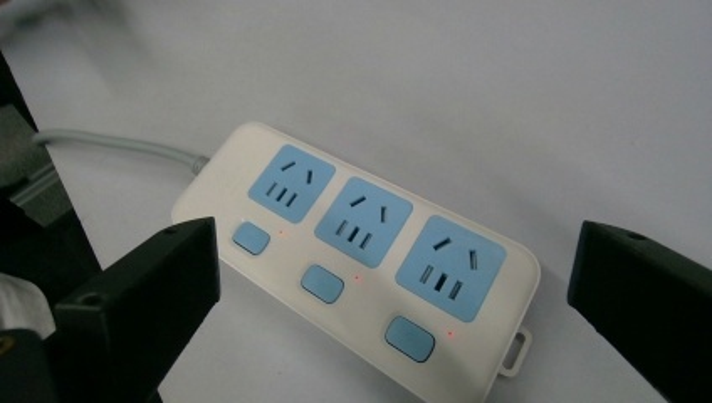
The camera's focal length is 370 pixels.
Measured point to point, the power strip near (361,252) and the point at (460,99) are 11.6 cm apart.
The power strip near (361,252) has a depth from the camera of 15.5 cm.
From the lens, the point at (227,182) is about 18.5 cm away.
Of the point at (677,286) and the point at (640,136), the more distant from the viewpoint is the point at (640,136).
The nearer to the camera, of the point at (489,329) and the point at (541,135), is the point at (489,329).
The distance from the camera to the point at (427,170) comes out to 19.8 cm.
